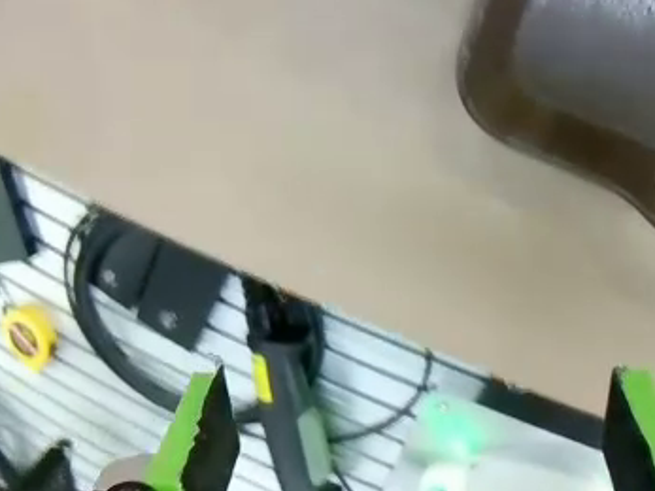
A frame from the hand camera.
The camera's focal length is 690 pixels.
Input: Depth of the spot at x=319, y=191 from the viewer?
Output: 34.1 centimeters
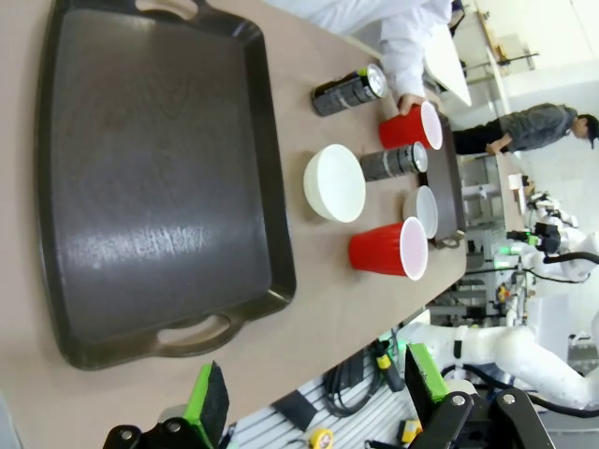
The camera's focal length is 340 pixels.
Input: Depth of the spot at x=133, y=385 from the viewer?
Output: 30.7 centimeters
